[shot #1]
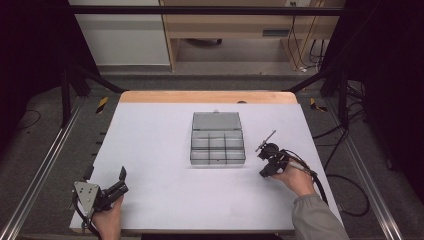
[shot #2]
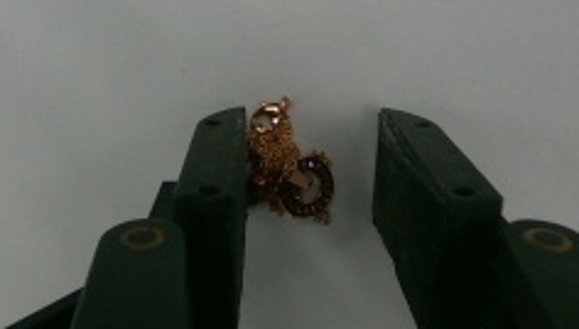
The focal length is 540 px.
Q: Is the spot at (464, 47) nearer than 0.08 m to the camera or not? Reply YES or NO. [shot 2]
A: NO
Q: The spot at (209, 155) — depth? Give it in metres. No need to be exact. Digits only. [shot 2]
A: 0.08
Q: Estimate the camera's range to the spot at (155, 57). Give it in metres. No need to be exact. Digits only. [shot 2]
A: 0.11
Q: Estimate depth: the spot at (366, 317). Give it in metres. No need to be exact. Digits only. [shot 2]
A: 0.12
